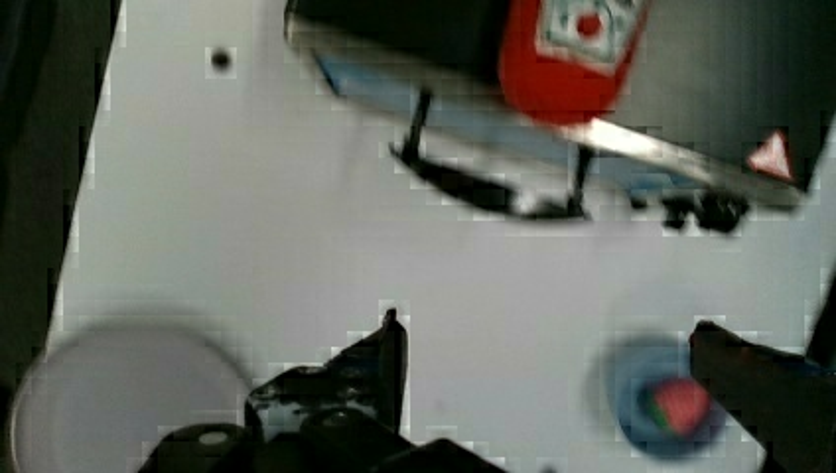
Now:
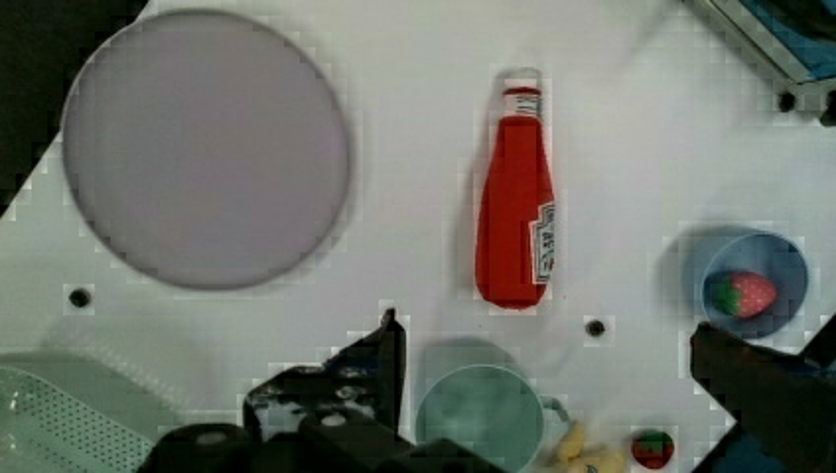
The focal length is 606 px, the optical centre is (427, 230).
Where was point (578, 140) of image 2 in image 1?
out of view
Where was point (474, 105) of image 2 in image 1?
out of view
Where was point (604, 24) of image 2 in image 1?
out of view
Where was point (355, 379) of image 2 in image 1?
on the gripper
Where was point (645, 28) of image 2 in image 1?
out of view
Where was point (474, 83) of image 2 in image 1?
out of view
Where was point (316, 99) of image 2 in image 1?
out of view
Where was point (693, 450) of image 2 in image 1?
out of view
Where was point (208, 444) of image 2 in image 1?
on the gripper
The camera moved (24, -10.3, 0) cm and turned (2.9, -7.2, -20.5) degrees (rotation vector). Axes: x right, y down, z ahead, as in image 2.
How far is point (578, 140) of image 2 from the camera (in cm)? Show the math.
Same point in image 1: out of view, so can't triangulate
Estimated depth ≈ 53.2 cm
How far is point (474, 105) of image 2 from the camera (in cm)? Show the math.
Same point in image 1: out of view, so can't triangulate
Estimated depth ≈ 51.4 cm
